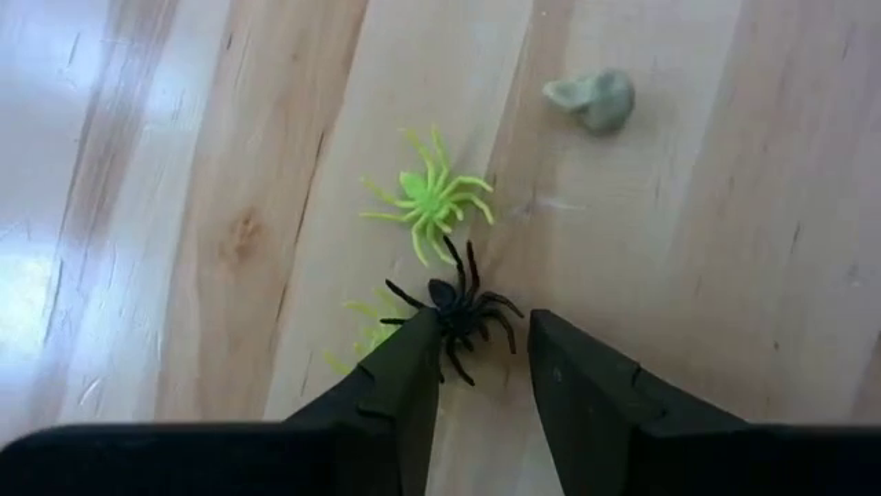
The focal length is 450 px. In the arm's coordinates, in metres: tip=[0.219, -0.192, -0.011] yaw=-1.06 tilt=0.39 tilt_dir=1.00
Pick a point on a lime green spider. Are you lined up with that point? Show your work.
Lime green spider: pixel (434, 207)
Spot straight below the gripper: (485, 329)
Gap right in the image: about -0.013 m
Gap up in the image: about 0.030 m
Image right, in the arm's axes = (cos(yaw), sin(yaw)) = (cos(-1.06), sin(-1.06)) = (0.489, -0.872)
Image up, in the arm's axes = (-sin(yaw), cos(yaw)) = (0.872, 0.489)
Move = gap right * image right + gap up * image up = -0.013 * (0.489, -0.872) + 0.030 * (0.872, 0.489) = (0.020, 0.026) m
Goal = tip + move = (0.219, -0.192) + (0.020, 0.026) = (0.239, -0.166) m
Length of the move = sqrt(0.020^2 + 0.026^2) = 0.033 m
Lined up (within 0.02 m)? 0.033 >= 0.02, so no
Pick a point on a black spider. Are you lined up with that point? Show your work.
Black spider: pixel (463, 310)
Spot straight below the gripper: (485, 329)
Gap right in the image: about -0.006 m
Gap up in the image: about 0.004 m
Image right, in the arm's axes = (cos(yaw), sin(yaw)) = (cos(-1.06), sin(-1.06)) = (0.489, -0.872)
Image up, in the arm's axes = (-sin(yaw), cos(yaw)) = (0.872, 0.489)
Move = gap right * image right + gap up * image up = -0.006 * (0.489, -0.872) + 0.004 * (0.872, 0.489) = (0.001, 0.007) m
Goal = tip + move = (0.219, -0.192) + (0.001, 0.007) = (0.220, -0.185) m
Length of the move = sqrt(0.001^2 + 0.007^2) = 0.007 m
Lined up (within 0.02 m)? 0.007 < 0.02, so yes
